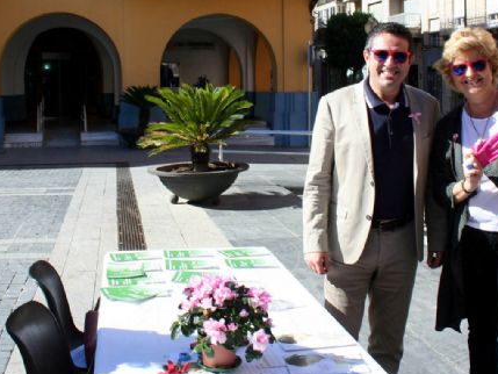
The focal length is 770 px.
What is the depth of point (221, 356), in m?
2.471
